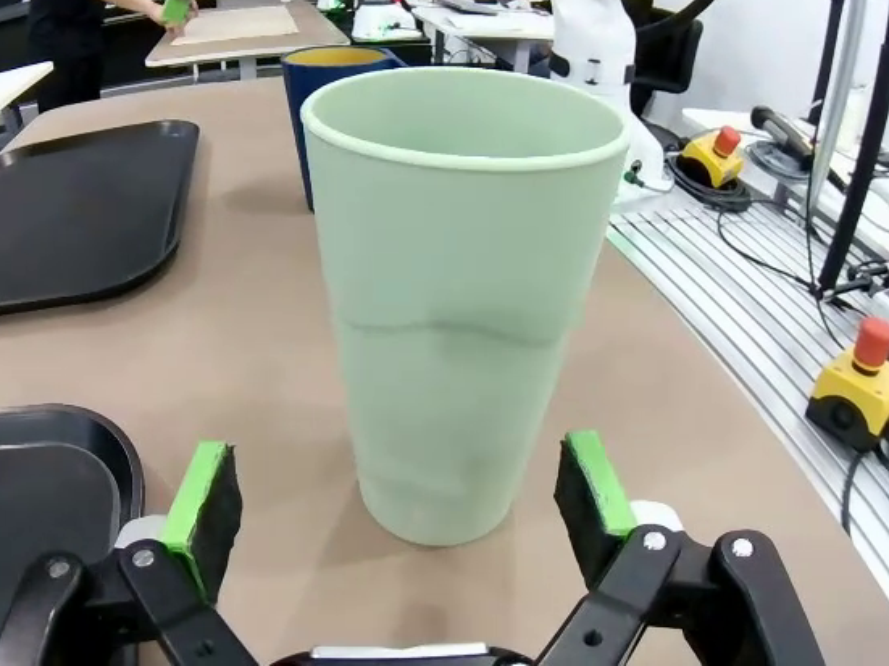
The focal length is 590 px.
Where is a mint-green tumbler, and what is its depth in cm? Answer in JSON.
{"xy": [463, 312], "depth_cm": 13.8}
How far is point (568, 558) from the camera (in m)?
0.208
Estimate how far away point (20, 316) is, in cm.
32.9
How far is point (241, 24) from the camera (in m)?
1.983
